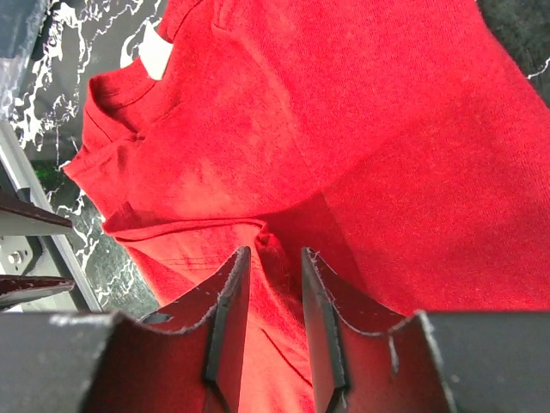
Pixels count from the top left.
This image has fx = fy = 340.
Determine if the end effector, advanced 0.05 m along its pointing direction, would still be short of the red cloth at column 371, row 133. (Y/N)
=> N.
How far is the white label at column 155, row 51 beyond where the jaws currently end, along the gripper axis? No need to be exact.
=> Around 0.11 m.
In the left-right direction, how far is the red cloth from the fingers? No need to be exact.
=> 0.04 m to the right.
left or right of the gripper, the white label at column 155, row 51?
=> Left.
